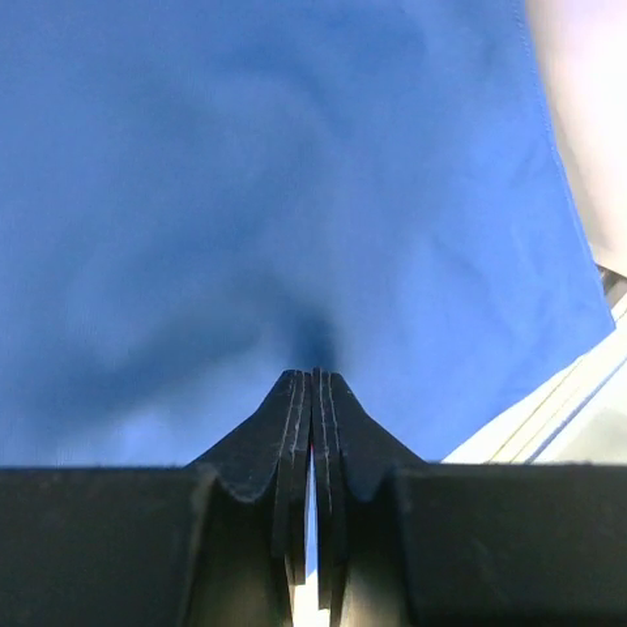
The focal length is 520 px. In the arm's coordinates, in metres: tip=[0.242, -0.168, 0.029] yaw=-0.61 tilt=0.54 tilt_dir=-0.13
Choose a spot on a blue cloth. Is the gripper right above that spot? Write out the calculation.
Blue cloth: pixel (169, 203)
Where the gripper would land: (272, 335)
Gap right in the image ≈ -0.022 m
Gap up in the image ≈ 0.046 m
Image right, in the arm's axes = (cos(yaw), sin(yaw)) = (cos(-0.61), sin(-0.61)) = (0.820, -0.573)
Image up, in the arm's axes = (-sin(yaw), cos(yaw)) = (0.573, 0.820)
Move = gap right × image right + gap up × image up = -0.022 × (0.820, -0.573) + 0.046 × (0.573, 0.820) = (0.008, 0.050) m
New position = tip + move = (0.242, -0.168) + (0.008, 0.050) = (0.250, -0.118) m
Distance to move = √(0.008² + 0.050²) = 0.051 m
Lined up (within 0.02 m)? 0.051 ≥ 0.02, so no
